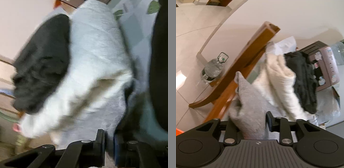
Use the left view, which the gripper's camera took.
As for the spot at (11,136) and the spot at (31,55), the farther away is the spot at (11,136).
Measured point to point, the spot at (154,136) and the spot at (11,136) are 400.9 centimetres apart.
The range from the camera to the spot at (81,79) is 22.6 centimetres.
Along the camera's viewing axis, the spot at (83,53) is 24.4 centimetres out.
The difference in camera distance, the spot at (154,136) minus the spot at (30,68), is -8.1 centimetres.
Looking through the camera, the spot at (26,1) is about 69.9 centimetres away.
